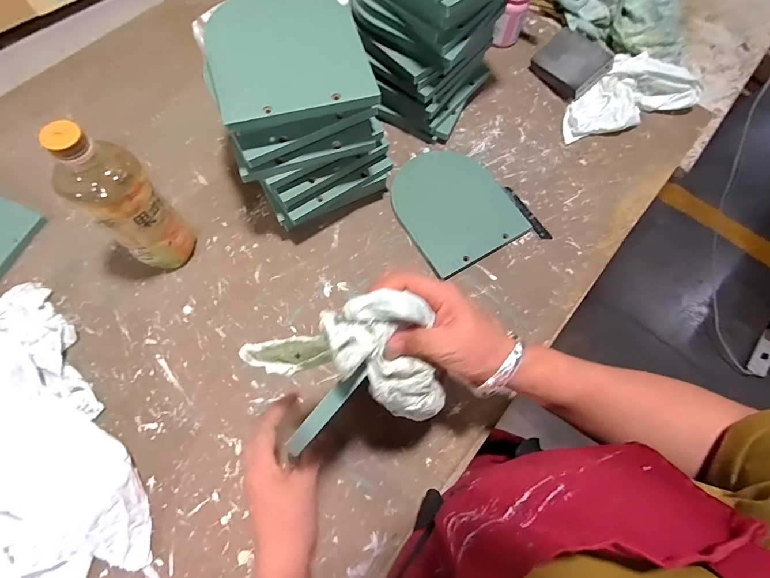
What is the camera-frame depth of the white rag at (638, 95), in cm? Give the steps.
Opposite edges: (562, 124), (698, 79)
Real span across the view: about 21.7 cm
Span in pixels = sqrt((698 - 562)^2 + (124 - 79)^2) = 143 px
Focal length: about 380 px
Distance = focal length * real span / span in pixels = 380 * 21.7 / 143 = 57.7 cm
